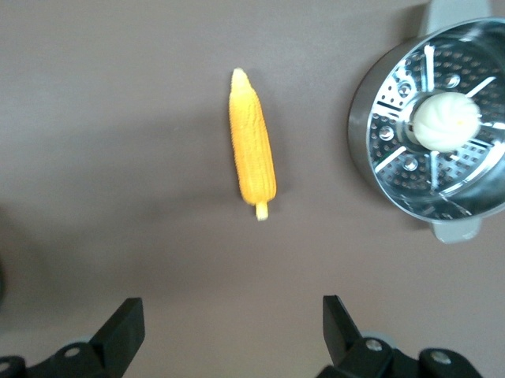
the corn at pixel (249, 137) width, estimated (millimeters):
48
the corn at pixel (249, 137) end-to-end length (millimeters):
213
